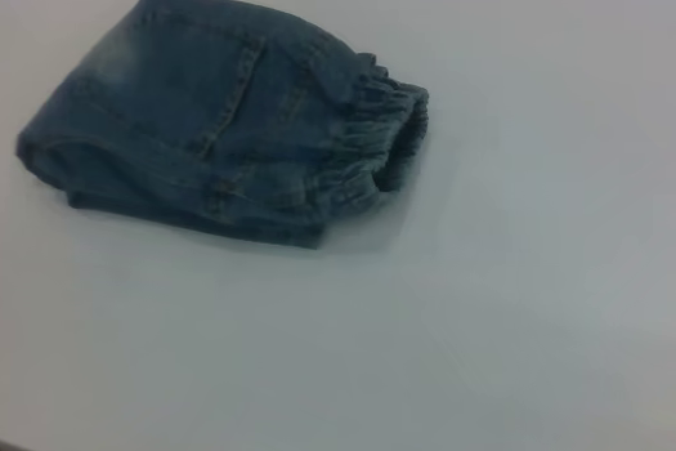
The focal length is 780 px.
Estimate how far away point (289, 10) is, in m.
0.706
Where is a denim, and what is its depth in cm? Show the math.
Location: (218, 115)
Edges: (61, 84), (416, 153)
Size in pixels = √((416 - 61)² + (153 - 84)²) = 362 px
Actual size ≈ 27.7 cm
Distance from the camera = focal length × actual size / size in pixels = 780 × 27.7 / 362 = 59.7 cm
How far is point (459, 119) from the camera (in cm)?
62.0
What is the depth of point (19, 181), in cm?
61.5
